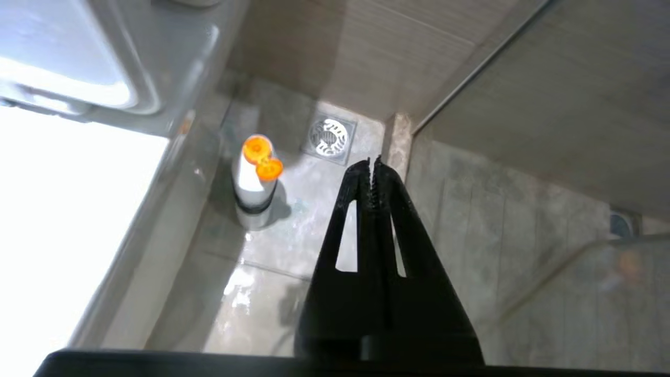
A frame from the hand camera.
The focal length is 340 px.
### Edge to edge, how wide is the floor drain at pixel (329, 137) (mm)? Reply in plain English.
For the floor drain at pixel (329, 137), the width is 94 millimetres.

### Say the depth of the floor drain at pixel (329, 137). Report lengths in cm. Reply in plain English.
The camera sees the floor drain at pixel (329, 137) at a depth of 70.4 centimetres.

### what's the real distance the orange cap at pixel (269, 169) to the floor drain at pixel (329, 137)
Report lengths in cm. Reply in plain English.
A straight line from the orange cap at pixel (269, 169) to the floor drain at pixel (329, 137) would be 34.1 centimetres long.

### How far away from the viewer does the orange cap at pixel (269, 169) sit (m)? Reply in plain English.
The estimated depth of the orange cap at pixel (269, 169) from the camera is 0.380 metres.

